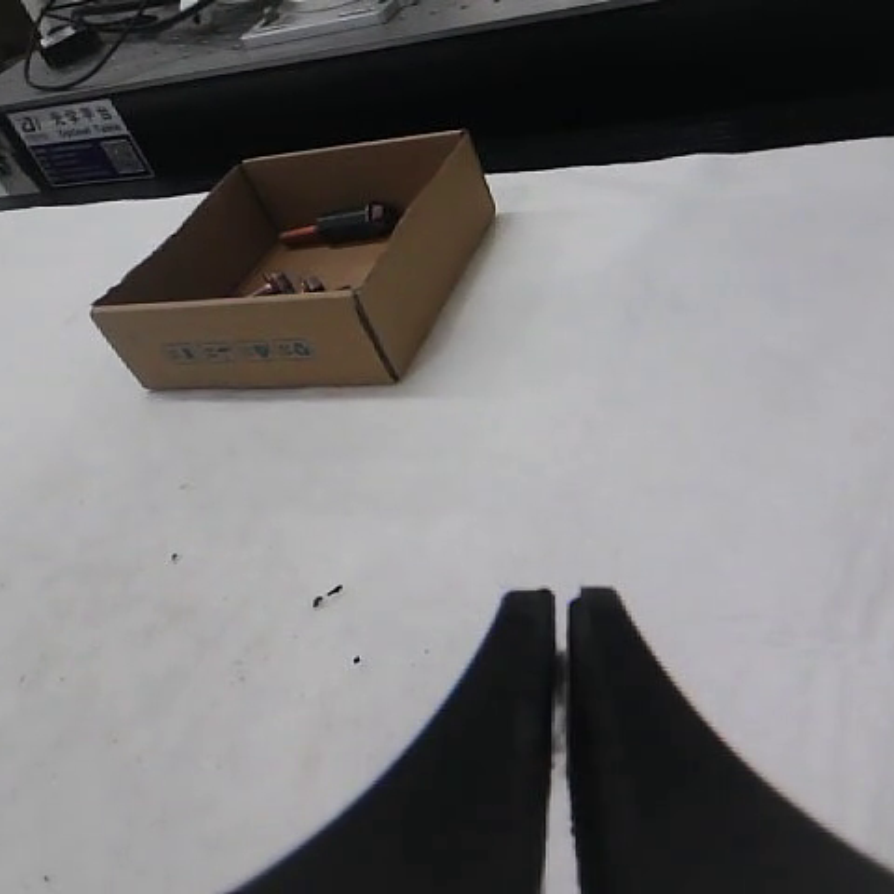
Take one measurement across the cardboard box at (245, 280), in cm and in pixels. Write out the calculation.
Actual span ≈ 18.5 cm
Edges: (97, 300), (474, 250)
Apparent span = √((474 - 97)² + (300 - 250)²) = 380 px
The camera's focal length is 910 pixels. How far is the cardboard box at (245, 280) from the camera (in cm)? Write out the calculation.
Distance from the camera = focal length × actual span / apparent span = 910 × 18.5 / 380 = 44.3 cm
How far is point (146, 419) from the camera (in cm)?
45.2
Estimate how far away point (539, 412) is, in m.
0.379
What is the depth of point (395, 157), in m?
0.502
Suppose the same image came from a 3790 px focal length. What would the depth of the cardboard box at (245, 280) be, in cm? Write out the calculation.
Distance from the camera = focal length × actual span / apparent span = 3790 × 18.5 / 380 = 184.5 cm
